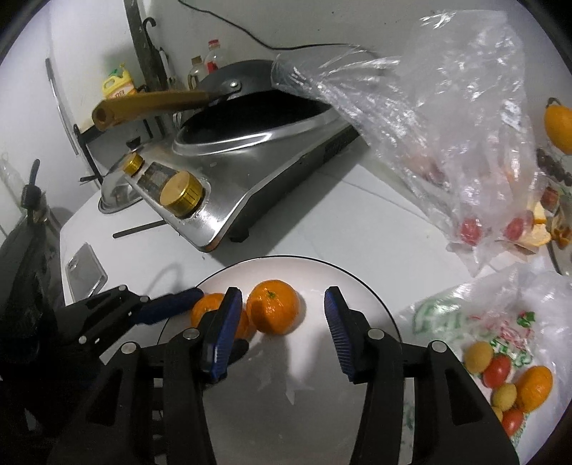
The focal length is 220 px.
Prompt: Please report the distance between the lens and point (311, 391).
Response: 123 millimeters

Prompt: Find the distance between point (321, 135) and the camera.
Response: 226 millimeters

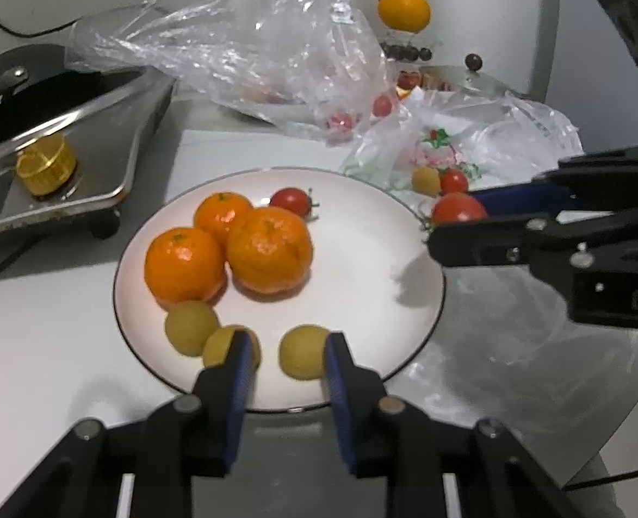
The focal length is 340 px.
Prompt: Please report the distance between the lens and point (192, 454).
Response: 65 millimeters

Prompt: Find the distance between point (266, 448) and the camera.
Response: 127 millimeters

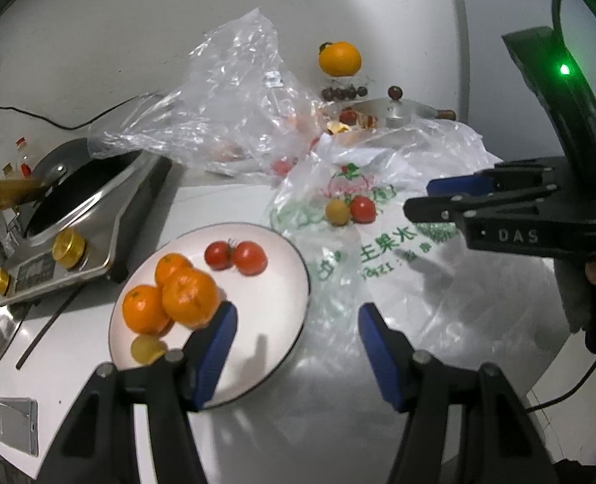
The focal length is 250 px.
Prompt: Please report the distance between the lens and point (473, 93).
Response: 456 millimeters

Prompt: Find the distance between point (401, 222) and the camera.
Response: 256 millimeters

